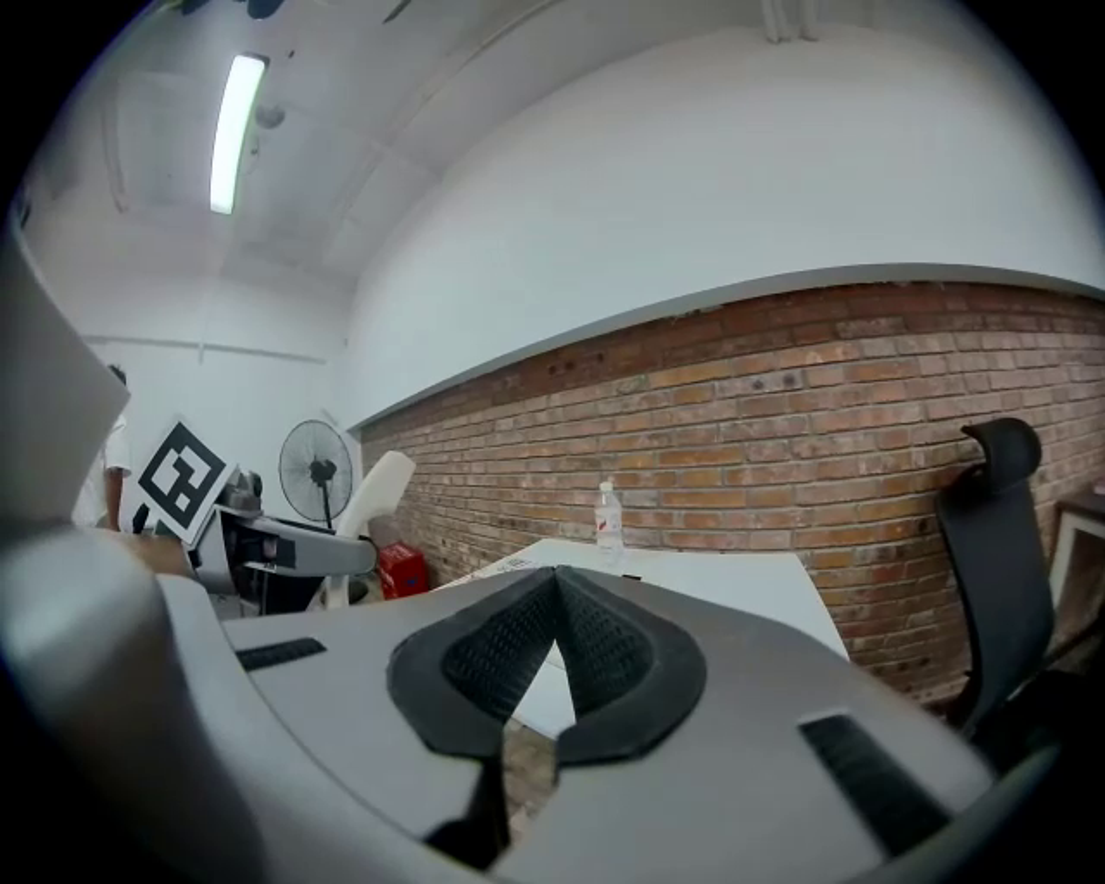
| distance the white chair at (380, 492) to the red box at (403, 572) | 1.48 metres. |
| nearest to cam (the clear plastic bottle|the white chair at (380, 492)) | The white chair. |
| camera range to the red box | 1.28 metres. |
